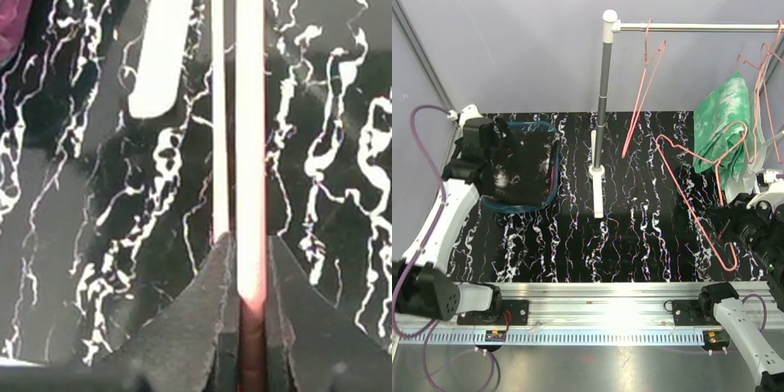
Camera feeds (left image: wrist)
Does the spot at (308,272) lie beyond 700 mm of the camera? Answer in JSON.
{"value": false}
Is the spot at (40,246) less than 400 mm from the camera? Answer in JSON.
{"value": false}
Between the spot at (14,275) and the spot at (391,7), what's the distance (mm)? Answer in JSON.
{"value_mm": 381}
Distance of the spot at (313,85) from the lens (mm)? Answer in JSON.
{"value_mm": 514}
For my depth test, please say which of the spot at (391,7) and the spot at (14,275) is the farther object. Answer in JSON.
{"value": "spot at (14,275)"}
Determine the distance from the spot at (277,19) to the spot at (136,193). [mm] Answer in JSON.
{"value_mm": 183}
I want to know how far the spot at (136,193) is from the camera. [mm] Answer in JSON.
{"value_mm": 558}
